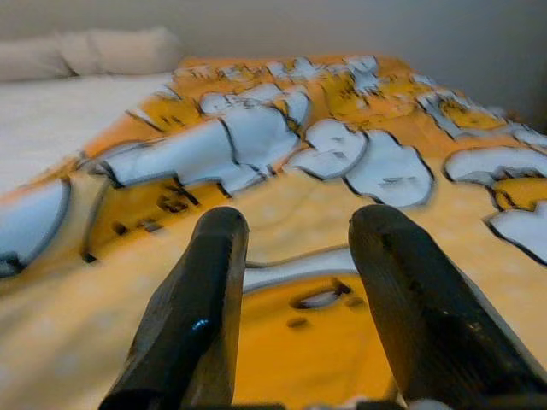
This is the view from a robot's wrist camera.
Prompt: Where along the depth axis is the point at <338, 161>, counting from the camera in cm? Round it.
Response: 37 cm

Prompt: Seen from the camera, which is farther off, the point at <458, 161> or the point at <401, 266>?
Response: The point at <458, 161>

Prompt: Distance of the point at <497, 269> from the lens in cm? Round it.
Response: 24 cm

Prompt: Looking at this photo, what's the depth of the point at <253, 180> in cm? Round it.
Response: 40 cm

Prompt: I wonder if the point at <124, 261> is further away from the camera than the point at <314, 166>. Return a boolean.
Response: False

Prompt: If you measured straight from the point at <338, 161> to the point at <314, 166> with a ruler, what would you get in cm? Round it.
Response: 3 cm

Prompt: I'd like to know the distance between the point at <124, 261> and the point at <253, 180>. (Unit: cm) Round it.
Response: 19 cm

